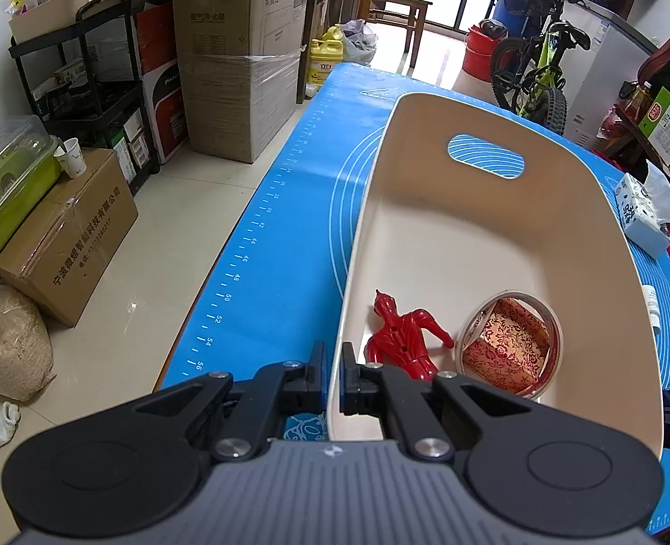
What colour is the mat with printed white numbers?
Blue

Tell me: the bicycle at 538,71 or the cream plastic basket at 483,226, which is nearer the camera?
the cream plastic basket

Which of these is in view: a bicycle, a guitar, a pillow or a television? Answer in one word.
Bicycle

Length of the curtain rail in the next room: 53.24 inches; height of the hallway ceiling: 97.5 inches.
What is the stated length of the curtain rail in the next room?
53.24 inches

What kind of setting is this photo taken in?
It is an indoor room with a tiled floor and boxes and other belongings stored around it.

Please compute the straight-line distance between the cream plastic basket at 483,226 and the bicycle at 538,71. Roughly is fine. Say it as you would aloud.
thirty-five inches

